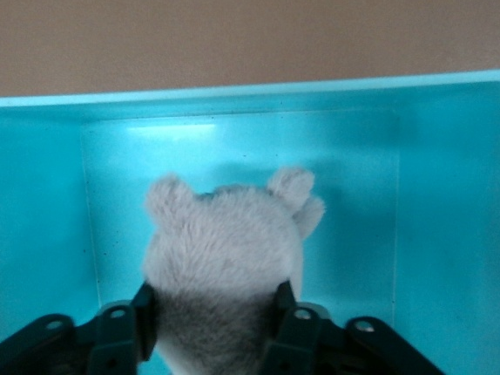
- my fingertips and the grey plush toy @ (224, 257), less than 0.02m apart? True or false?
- false
